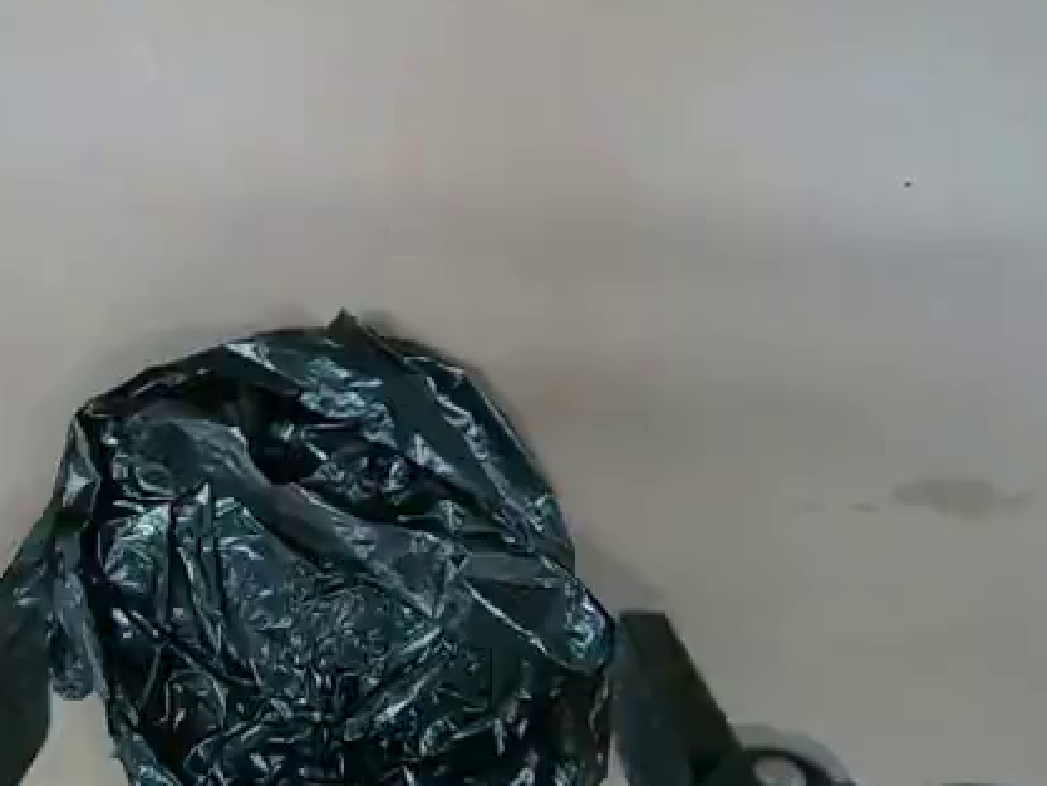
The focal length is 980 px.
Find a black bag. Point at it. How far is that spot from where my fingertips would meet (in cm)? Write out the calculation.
Where the fingertips would meet: at (337, 626), depth ≈ 15.6 cm
Black bag: at (430, 659), depth ≈ 58.7 cm
Ahead = object depth - fingertip depth = 58.7 - 15.6 = 43.1 cm
Right of the fingertips ≈ 3.3 cm
Down from the fingertips ≈ 16.0 cm
Total distance = √(ahead² + right² + down²) = √(43.1² + 3.3² + 16.0²) = 46.1 cm
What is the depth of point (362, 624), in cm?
58.5
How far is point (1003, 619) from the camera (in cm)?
59.7
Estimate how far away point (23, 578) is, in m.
0.567
